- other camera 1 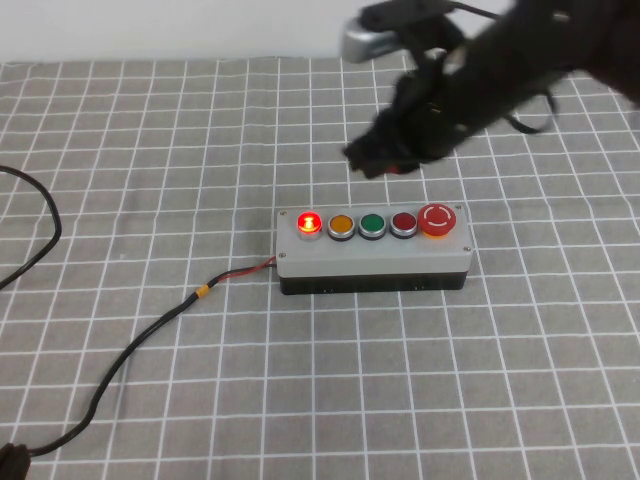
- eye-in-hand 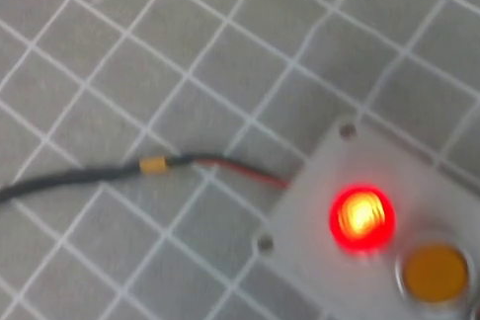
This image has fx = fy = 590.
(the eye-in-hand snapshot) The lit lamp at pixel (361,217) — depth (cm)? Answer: 23.3 cm
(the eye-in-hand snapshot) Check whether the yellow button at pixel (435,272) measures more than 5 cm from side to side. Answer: Nope
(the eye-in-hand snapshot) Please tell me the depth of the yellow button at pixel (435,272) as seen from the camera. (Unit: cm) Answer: 22.9 cm
